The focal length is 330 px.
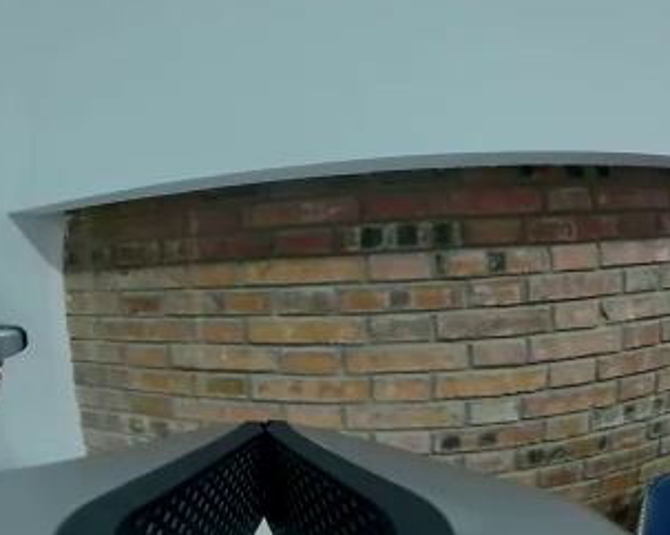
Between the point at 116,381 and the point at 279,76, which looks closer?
the point at 279,76

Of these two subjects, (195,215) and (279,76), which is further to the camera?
(195,215)

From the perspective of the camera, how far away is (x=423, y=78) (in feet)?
1.56

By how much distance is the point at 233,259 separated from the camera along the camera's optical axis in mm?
645

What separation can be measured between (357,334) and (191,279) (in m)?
0.36

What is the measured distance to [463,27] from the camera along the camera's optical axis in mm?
470

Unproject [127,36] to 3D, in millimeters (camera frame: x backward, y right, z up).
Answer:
(-476, -375, 447)

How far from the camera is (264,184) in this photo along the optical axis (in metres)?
0.64

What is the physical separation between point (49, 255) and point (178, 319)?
378 millimetres

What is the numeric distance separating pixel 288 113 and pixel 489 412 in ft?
2.19

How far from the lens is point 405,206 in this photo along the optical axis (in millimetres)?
634

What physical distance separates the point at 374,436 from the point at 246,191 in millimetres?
558

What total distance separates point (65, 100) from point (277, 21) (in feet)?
1.45

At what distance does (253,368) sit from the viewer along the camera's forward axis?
64.5 cm

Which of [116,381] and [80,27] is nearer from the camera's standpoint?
[80,27]

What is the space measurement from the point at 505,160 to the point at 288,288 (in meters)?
0.45

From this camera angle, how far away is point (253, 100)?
480 mm

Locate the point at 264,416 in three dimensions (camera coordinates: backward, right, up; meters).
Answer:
(-0.644, -0.138, -0.310)

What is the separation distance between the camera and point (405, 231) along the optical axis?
0.64 m

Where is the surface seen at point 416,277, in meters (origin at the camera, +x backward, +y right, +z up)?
(-0.637, 0.155, -0.019)

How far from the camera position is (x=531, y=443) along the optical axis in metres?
0.64
